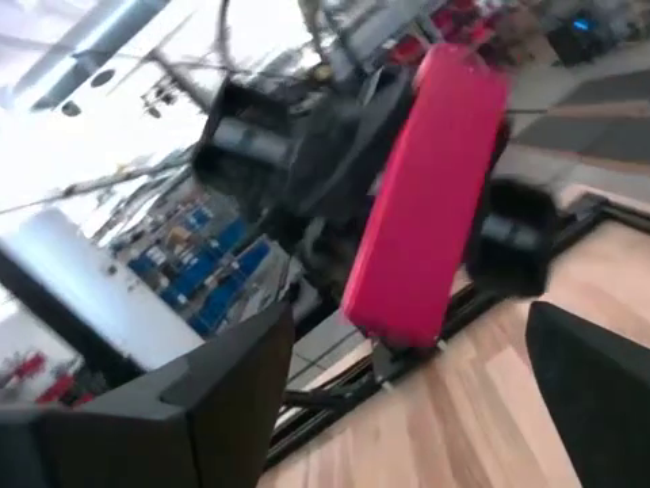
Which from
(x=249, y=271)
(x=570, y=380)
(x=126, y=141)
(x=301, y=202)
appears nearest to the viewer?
(x=570, y=380)

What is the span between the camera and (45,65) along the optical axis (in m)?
3.805

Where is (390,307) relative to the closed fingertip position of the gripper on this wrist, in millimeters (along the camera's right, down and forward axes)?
(-3, -1, 23)

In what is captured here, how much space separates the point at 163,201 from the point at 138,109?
0.900m

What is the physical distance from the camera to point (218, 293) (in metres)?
4.688

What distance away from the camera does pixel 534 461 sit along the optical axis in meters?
0.401

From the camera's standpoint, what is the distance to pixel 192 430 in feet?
0.204

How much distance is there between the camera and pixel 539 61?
14.315 ft

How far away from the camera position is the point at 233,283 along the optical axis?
4.761 m

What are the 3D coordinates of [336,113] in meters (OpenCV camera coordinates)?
(0.006, -0.060, 0.202)

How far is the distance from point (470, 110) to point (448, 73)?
0.045 feet

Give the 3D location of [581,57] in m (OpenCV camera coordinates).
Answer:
(2.552, -1.860, 4.108)

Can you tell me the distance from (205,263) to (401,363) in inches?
166.36

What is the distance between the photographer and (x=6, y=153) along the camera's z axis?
3872 millimetres

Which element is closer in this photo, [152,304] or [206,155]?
[206,155]

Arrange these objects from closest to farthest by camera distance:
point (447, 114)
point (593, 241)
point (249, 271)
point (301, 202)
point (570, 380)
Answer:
point (570, 380) → point (447, 114) → point (301, 202) → point (593, 241) → point (249, 271)

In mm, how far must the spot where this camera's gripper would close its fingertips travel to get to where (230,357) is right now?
50

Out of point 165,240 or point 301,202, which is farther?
point 165,240

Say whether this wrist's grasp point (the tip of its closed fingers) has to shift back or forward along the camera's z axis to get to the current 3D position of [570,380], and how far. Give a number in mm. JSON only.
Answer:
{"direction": "back", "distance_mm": 25}

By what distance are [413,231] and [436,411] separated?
49.8 cm

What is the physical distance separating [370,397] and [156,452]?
0.691m

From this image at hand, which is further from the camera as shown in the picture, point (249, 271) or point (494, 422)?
point (249, 271)

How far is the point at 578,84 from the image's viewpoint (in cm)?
385.2

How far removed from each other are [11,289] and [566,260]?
79.4cm

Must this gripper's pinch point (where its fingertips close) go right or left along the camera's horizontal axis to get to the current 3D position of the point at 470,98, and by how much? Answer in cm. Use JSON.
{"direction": "right", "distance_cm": 2.4}

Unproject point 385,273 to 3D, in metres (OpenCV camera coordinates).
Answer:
(0.018, 0.009, 0.131)

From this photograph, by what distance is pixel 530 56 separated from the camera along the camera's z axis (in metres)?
4.373
